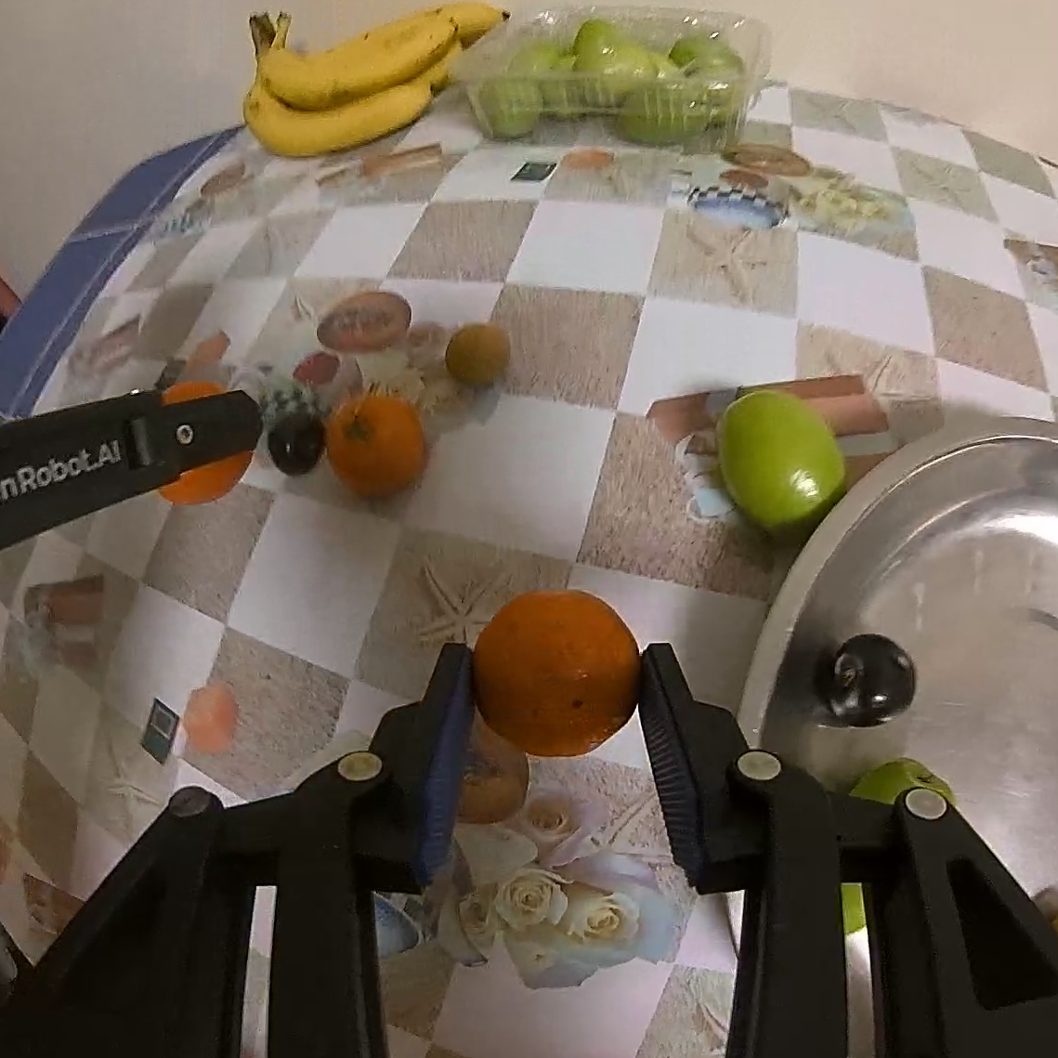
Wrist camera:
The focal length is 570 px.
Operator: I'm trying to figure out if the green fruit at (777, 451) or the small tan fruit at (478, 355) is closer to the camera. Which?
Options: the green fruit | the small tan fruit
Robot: the green fruit
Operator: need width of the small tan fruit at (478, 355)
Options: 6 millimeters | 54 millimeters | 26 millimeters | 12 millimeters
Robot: 26 millimeters
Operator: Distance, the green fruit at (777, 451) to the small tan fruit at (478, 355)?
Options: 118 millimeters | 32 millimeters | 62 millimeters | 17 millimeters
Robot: 118 millimeters
